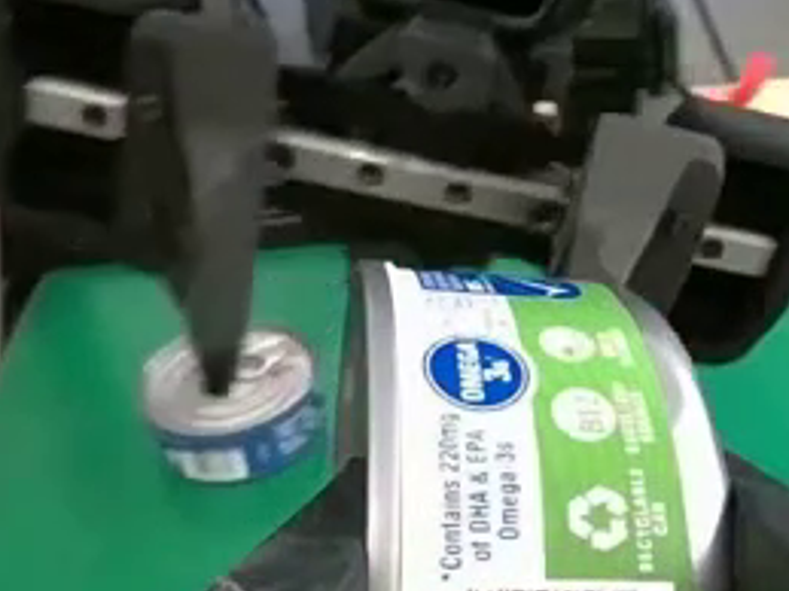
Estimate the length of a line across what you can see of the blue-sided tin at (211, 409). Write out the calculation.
Real size ≈ 7.6 cm
Edge pixels: (148, 418), (318, 396)
Size in pixels = √((318 − 148)² + (418 − 396)²) = 171 px
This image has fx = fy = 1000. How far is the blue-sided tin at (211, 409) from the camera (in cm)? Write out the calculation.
Distance = focal length × real size / size in pixels = 1000 × 7.6 / 171 = 44.4 cm
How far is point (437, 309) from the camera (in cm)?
10.0
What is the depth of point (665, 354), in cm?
10.1
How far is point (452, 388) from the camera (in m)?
0.092
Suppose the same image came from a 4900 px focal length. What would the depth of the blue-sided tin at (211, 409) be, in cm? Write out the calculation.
Distance = focal length × real size / size in pixels = 4900 × 7.6 / 171 = 217.8 cm
